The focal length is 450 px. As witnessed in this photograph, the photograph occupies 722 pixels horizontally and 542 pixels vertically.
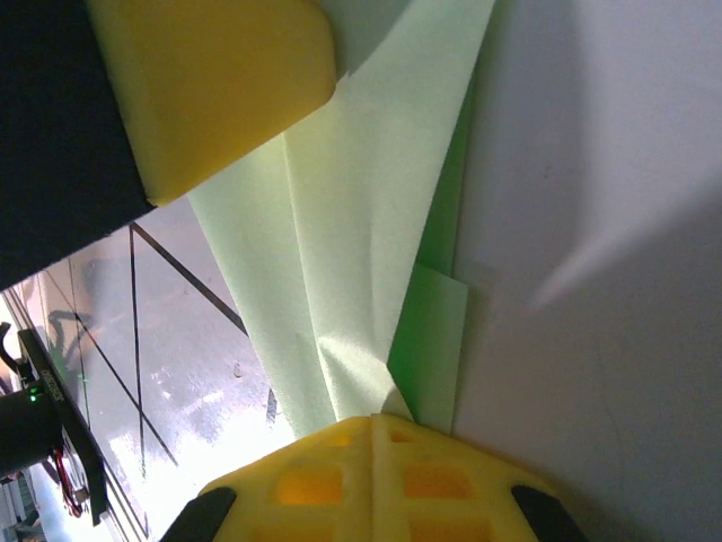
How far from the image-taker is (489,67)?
0.206 ft

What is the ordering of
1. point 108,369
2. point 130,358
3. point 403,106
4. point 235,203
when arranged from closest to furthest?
1. point 403,106
2. point 235,203
3. point 130,358
4. point 108,369

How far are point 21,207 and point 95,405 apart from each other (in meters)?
0.283

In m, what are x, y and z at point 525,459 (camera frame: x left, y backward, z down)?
(-0.027, -0.072, 0.030)

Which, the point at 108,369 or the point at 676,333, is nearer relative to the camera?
the point at 676,333

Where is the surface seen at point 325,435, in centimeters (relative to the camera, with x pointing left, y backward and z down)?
(0.6, -8.1, 2.9)

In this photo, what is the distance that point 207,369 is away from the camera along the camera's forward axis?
153 mm

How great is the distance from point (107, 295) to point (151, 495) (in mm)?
111

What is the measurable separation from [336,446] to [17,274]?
57 millimetres

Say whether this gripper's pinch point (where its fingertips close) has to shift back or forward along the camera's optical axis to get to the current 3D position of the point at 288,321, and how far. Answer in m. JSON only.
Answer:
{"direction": "forward", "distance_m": 0.019}

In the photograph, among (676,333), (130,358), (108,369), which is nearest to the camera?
(676,333)

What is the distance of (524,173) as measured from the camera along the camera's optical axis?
0.063 meters

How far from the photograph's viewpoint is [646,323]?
55 mm

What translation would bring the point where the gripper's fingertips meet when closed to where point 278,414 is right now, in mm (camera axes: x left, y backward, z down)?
(25, -32, 5)

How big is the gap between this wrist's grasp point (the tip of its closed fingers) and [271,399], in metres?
0.042

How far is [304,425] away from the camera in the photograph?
11.6 centimetres

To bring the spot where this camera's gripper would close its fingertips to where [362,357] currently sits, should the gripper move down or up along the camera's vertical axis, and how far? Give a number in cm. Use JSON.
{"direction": "up", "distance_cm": 1.7}

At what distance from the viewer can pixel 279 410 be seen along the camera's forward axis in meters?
0.124

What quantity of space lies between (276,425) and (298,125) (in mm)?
82

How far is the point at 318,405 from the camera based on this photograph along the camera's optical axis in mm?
110

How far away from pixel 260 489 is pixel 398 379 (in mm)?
34

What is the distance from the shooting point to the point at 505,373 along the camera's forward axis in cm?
7.1

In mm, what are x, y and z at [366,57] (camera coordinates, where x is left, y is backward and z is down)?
(-1, -76, -38)

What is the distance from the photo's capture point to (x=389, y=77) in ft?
0.244

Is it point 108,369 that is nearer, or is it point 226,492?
point 226,492

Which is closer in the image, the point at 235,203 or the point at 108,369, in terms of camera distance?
the point at 235,203
